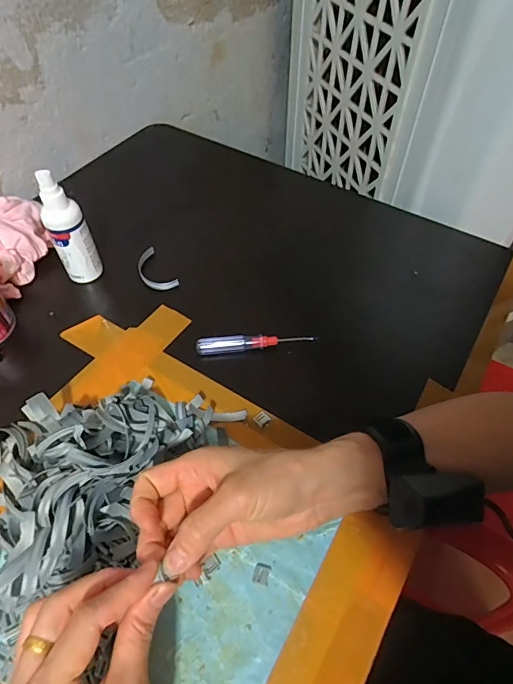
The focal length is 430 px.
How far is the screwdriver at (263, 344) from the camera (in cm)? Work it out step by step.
Edges: (196, 347), (314, 337)
Real span across the line of sight ≈ 12.1 cm
Apparent span = √((314 − 196)² + (347 − 337)²) = 118 px
Depth = focal length × real span ÷ apparent span = 430 × 12.1 ÷ 118 = 44.1 cm
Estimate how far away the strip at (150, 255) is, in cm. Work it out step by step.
Edges: (145, 250), (175, 288)
Real span across the line of sight ≈ 5.8 cm
Apparent span = √((175 − 145)² + (288 − 250)²) = 48 px
Depth = focal length × real span ÷ apparent span = 430 × 5.8 ÷ 48 = 52.0 cm
